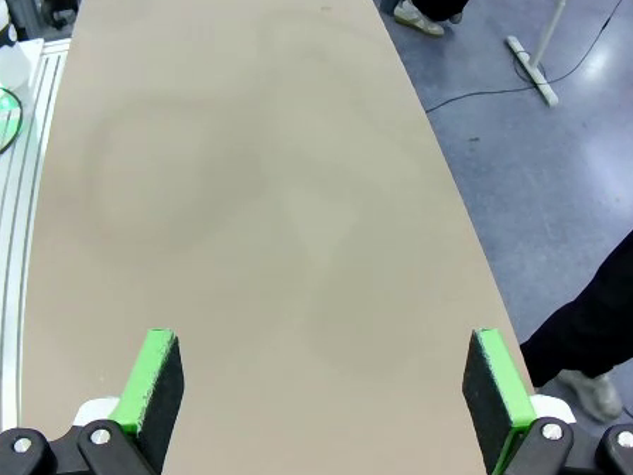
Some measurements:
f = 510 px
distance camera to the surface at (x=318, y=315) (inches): 23.6
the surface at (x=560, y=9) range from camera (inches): 78.9
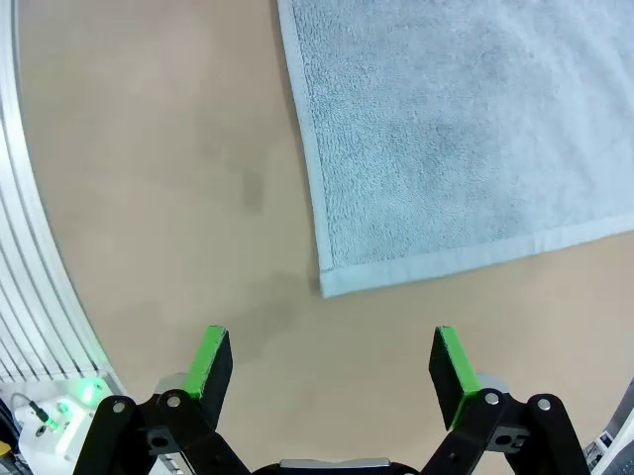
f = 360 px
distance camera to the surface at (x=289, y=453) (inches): 10.7
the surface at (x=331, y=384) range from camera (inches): 9.6
